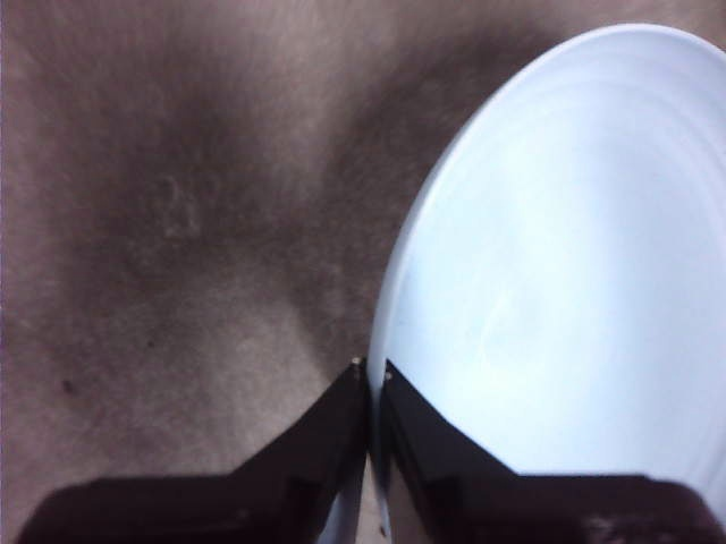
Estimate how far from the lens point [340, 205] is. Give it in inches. 7.9 inches
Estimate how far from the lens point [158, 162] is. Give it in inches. 7.4 inches
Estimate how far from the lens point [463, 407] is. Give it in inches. 6.4 inches
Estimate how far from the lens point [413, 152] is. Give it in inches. 8.2 inches
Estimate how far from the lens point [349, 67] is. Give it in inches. 8.0 inches
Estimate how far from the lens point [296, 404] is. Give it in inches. 7.6 inches
